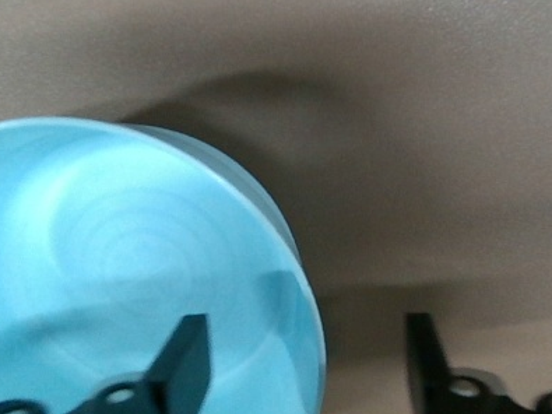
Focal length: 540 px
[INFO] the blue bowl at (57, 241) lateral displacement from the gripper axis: left 82 mm
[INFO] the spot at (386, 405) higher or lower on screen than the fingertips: lower
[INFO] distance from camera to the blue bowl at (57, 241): 174 mm
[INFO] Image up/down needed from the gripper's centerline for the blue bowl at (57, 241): up
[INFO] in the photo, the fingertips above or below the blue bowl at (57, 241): below
